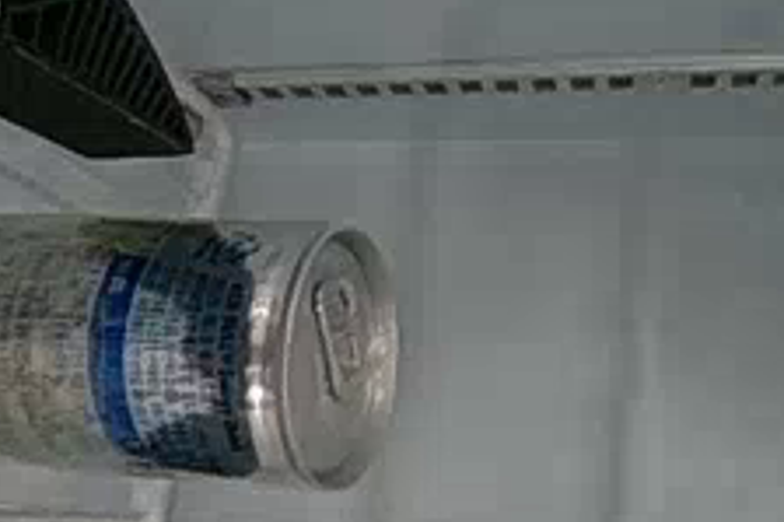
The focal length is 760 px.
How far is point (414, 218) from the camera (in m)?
0.323
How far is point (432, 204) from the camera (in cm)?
32.2
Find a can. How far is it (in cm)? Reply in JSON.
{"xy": [92, 345], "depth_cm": 13.2}
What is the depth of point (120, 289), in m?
0.133
